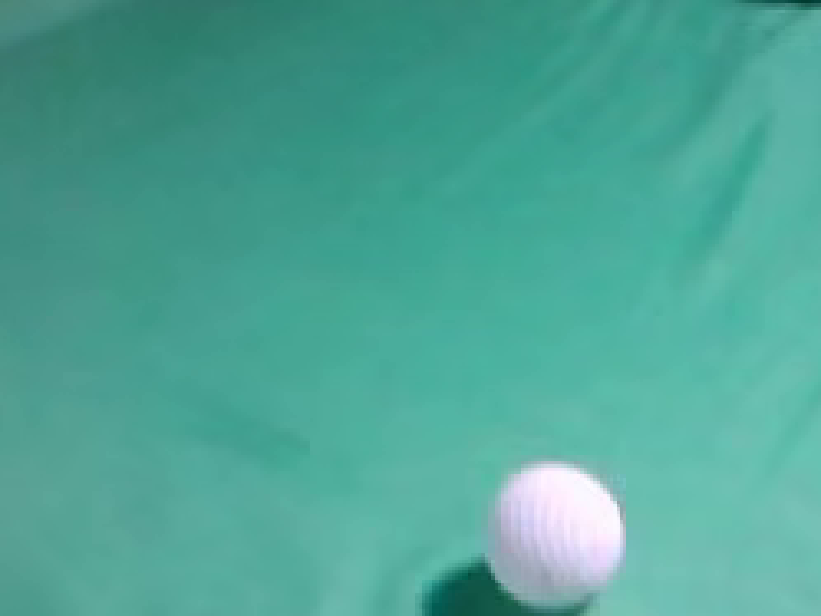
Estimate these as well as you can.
The picture puts the white dimpled ball at (555, 555) at a depth of 451 mm.
The real width of the white dimpled ball at (555, 555) is roughly 39 mm.
